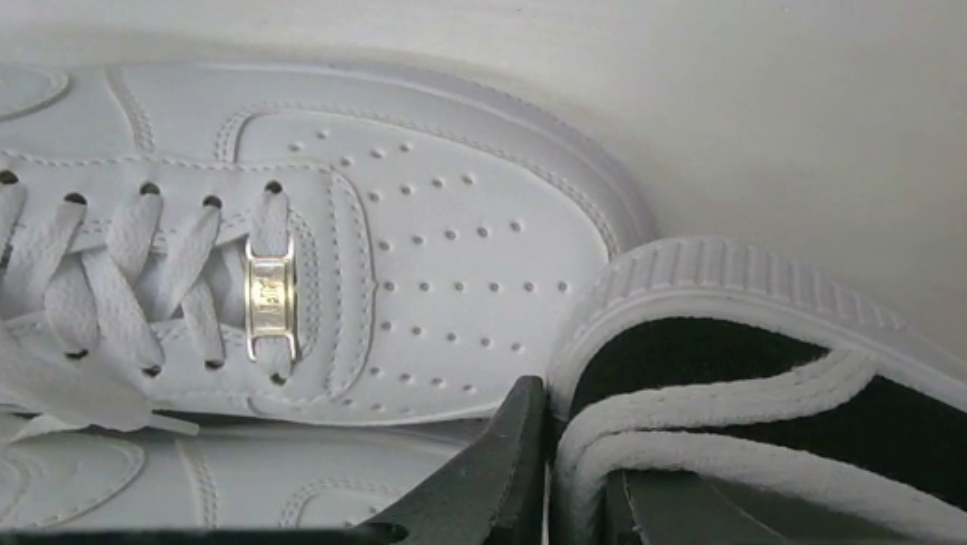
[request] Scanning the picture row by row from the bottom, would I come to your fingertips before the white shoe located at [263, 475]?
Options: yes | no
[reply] no
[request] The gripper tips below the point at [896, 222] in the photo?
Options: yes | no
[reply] yes
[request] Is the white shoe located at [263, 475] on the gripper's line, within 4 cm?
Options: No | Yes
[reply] No
